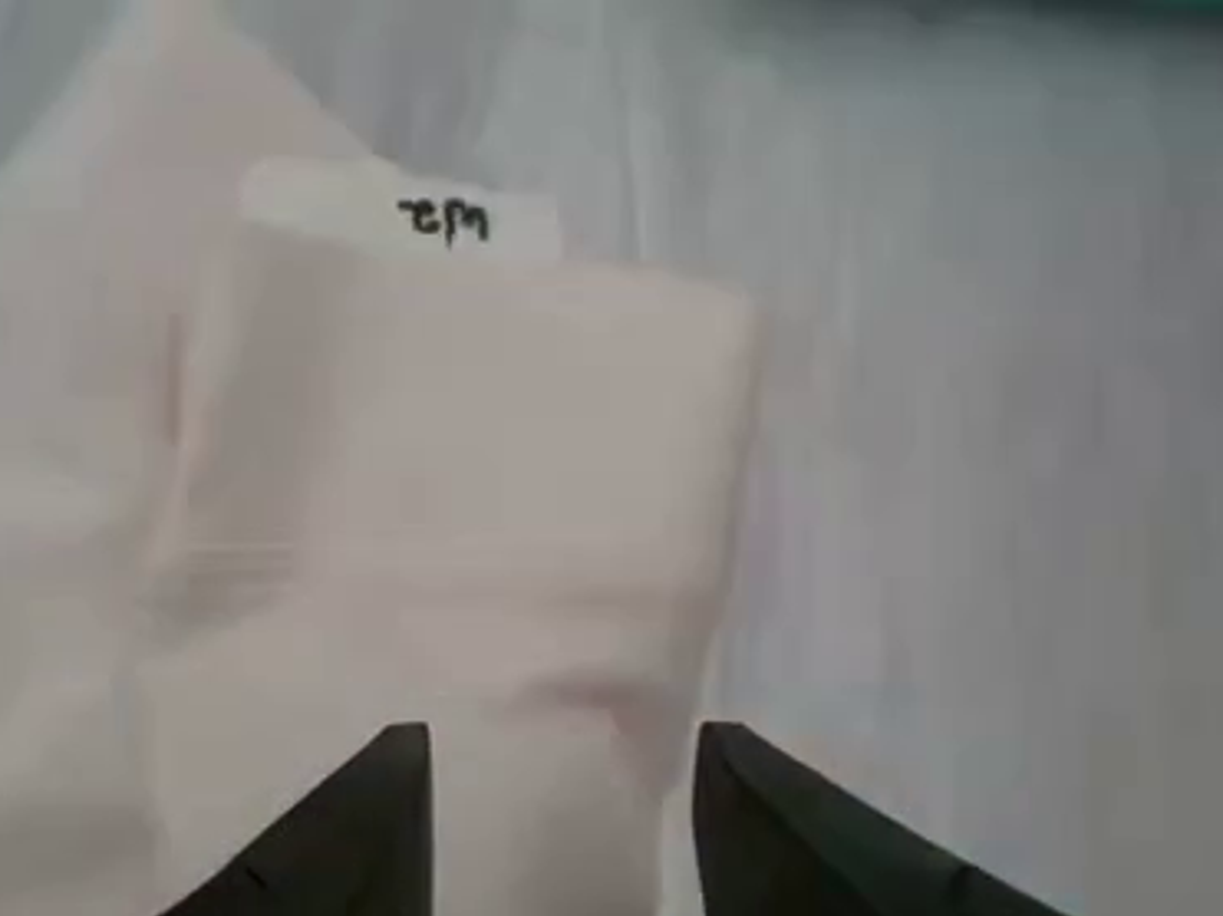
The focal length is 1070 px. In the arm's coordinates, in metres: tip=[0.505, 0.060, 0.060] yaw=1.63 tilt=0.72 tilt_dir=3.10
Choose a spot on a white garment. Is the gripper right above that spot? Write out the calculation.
White garment: pixel (235, 489)
Spot straight below the gripper: (505, 835)
Offset right in the image ≈ -0.041 m
Offset up in the image ≈ 0.050 m
Image right, in the arm's axes = (cos(yaw), sin(yaw)) = (cos(1.63), sin(1.63)) = (-0.059, 0.998)
Image up, in the arm's axes = (-sin(yaw), cos(yaw)) = (-0.998, -0.059)
Move = offset right · image right + offset up · image up = -0.041 · (-0.059, 0.998) + 0.050 · (-0.998, -0.059) = (-0.047, -0.044) m
Target = tip + move = (0.505, 0.060) + (-0.047, -0.044) = (0.458, 0.016) m
Distance to move = √((-0.047)² + (-0.044)²) = 0.064 m
Lined up (within 0.02 m)? 0.064 ≥ 0.02, so no
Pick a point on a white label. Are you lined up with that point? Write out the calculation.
White label: pixel (380, 209)
Spot straight below the gripper: (505, 835)
Offset right in the image ≈ -0.020 m
Offset up in the image ≈ 0.098 m
Image right, in the arm's axes = (cos(yaw), sin(yaw)) = (cos(1.63), sin(1.63)) = (-0.059, 0.998)
Image up, in the arm's axes = (-sin(yaw), cos(yaw)) = (-0.998, -0.059)
Move = offset right · image right + offset up · image up = -0.020 · (-0.059, 0.998) + 0.098 · (-0.998, -0.059) = (-0.097, -0.026) m
Target = tip + move = (0.505, 0.060) + (-0.097, -0.026) = (0.408, 0.034) m
Distance to move = √((-0.097)² + (-0.026)²) = 0.100 m
Lined up (within 0.02 m)? 0.100 ≥ 0.02, so no
